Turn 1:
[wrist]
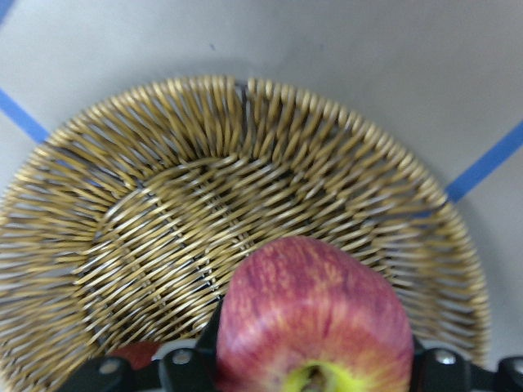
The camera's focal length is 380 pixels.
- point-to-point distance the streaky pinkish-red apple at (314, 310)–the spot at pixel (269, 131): 3.8 in
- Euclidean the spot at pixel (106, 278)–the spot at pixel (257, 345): 5.4 in
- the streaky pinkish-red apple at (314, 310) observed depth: 4.1 in
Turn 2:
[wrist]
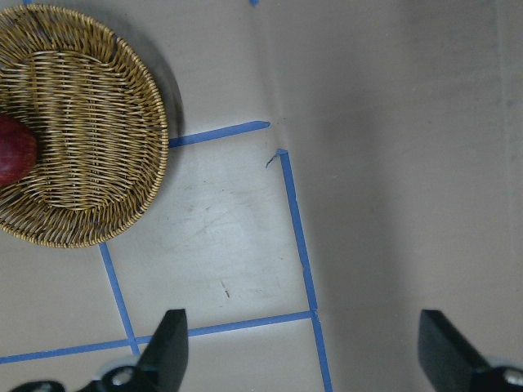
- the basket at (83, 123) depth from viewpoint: 16.3 in
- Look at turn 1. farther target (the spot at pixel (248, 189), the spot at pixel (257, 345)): The spot at pixel (248, 189)
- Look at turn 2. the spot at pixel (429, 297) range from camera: 17.6 in
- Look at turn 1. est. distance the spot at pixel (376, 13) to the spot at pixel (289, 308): 5.8 in
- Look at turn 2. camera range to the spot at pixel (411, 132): 16.0 in
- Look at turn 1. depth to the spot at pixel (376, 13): 7.1 in
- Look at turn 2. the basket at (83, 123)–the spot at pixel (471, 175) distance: 16.9 in
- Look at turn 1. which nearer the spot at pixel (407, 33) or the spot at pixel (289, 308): The spot at pixel (289, 308)
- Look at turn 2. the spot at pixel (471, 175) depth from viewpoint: 16.2 in
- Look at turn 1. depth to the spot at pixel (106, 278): 8.3 in
